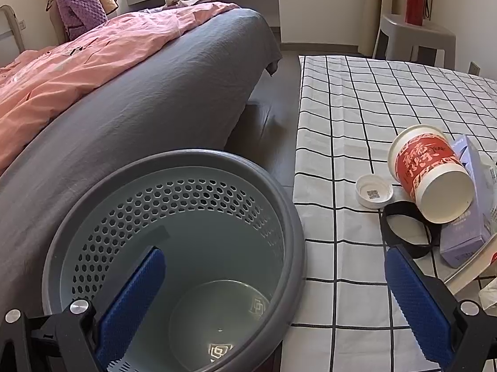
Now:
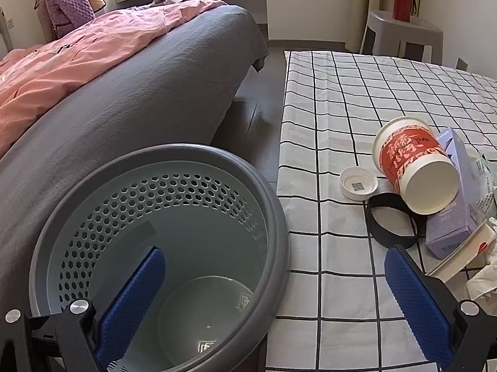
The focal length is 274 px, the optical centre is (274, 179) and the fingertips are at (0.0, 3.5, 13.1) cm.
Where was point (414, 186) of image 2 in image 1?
[430, 195]
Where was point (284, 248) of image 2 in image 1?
[301, 256]
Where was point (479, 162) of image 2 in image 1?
[493, 170]
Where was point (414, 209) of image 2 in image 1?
[429, 218]
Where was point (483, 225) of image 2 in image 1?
out of view
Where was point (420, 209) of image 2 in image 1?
[435, 218]
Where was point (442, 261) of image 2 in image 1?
[456, 271]
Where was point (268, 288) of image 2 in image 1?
[285, 296]
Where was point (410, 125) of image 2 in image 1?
[426, 133]
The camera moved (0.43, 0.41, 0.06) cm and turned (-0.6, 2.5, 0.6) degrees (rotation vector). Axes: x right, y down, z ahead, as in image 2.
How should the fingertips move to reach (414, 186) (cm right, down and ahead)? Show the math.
Same point in image 1: (430, 195)
Lens distortion: too large to triangulate
Depth by eye ~ 20.1 cm
Right of the camera ~ 11.3 cm
Down from the camera ~ 0.6 cm
Offset = (right, down, depth) - fingertips = (11.3, 0.6, 20.1) - (0.0, 3.5, 13.1) = (11.3, -2.9, 7.0) cm
Between the fingers? no
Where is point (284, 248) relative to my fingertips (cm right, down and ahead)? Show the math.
Same point in image 1: (301, 256)
Lens distortion: small
Corrected for the turn = (301, 256) rotated by (0.6, -2.5, -0.6) degrees = (290, 252)
Parallax in x = 290 - 284 = 6 px, too small to triangulate
Depth by eye ~ 19.8 cm
Right of the camera = (x - centre x) * depth / focal length = (284 - 274) * 19.8 / 274 = 0.7 cm
Down from the camera = (y - centre y) * depth / focal length = (248 - 179) * 19.8 / 274 = 5.0 cm
Offset = (right, down, depth) - fingertips = (0.7, 5.0, 19.8) - (0.0, 3.5, 13.1) = (0.7, 1.5, 6.7) cm
Between the fingers? no
